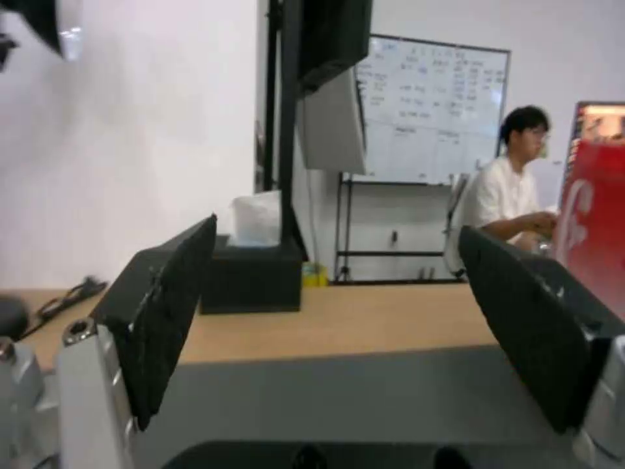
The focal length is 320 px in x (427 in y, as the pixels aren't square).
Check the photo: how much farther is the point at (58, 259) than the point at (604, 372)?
596 millimeters
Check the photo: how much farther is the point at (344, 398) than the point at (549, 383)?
357 millimeters
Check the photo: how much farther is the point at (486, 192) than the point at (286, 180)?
1147 millimeters
